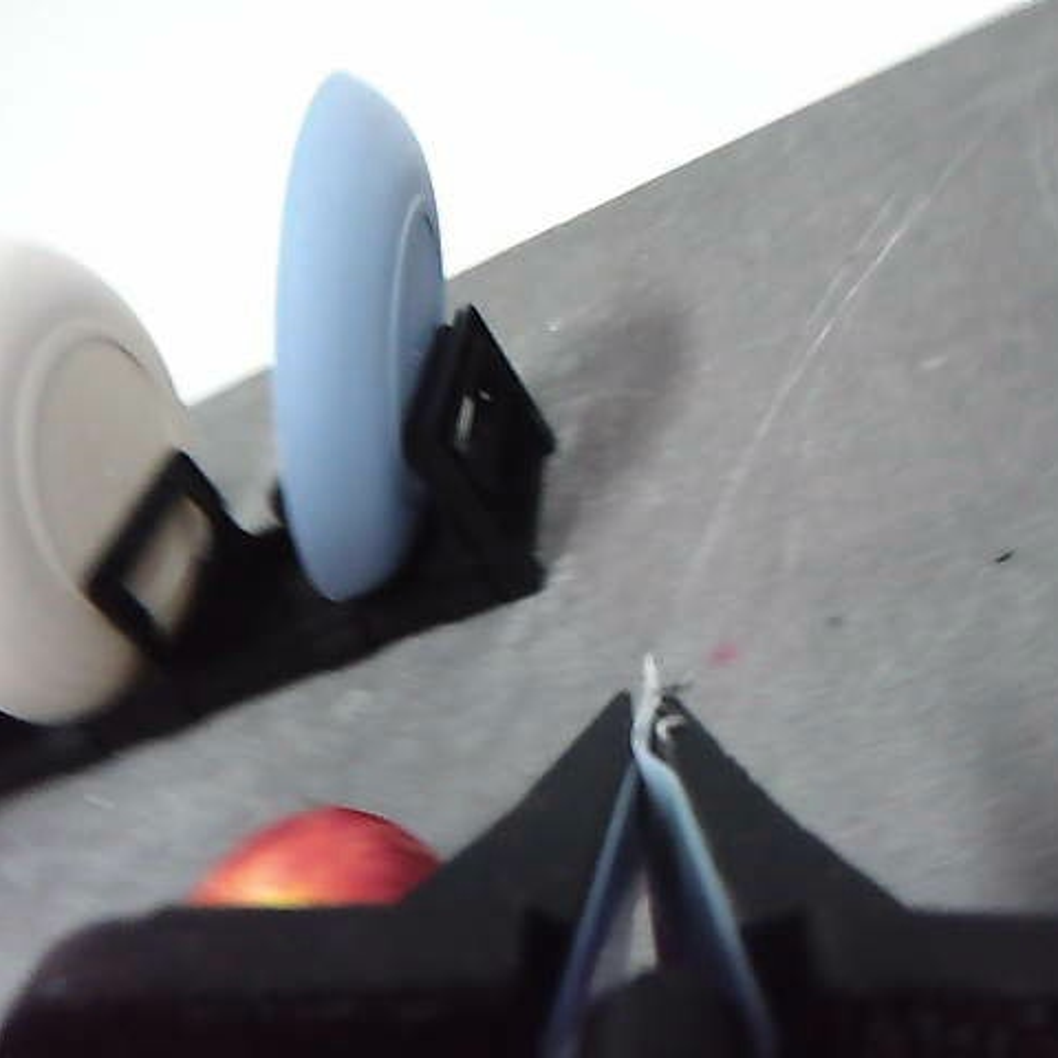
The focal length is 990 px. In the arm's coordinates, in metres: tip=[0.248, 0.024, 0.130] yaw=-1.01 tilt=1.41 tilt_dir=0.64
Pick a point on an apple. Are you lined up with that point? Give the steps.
Apple: at (333, 854)
Going straight down, the gripper lands: below the image
Offset right in the image: about -0.106 m
Offset up in the image: about 0.057 m
Image right, in the arm's axes = (cos(yaw), sin(yaw)) = (cos(-1.01), sin(-1.01)) = (0.532, -0.847)
Image up, in the arm's axes = (-sin(yaw), cos(yaw)) = (0.847, 0.532)
Move = offset right * image right + offset up * image up = -0.106 * (0.532, -0.847) + 0.057 * (0.847, 0.532) = (-0.008, 0.120) m
Target = tip + move = (0.248, 0.024) + (-0.008, 0.120) = (0.240, 0.144) m
Length of the move = sqrt((-0.008)^2 + 0.120^2) = 0.120 m
Lined up (within 0.02 m)? 0.120 >= 0.02, so no
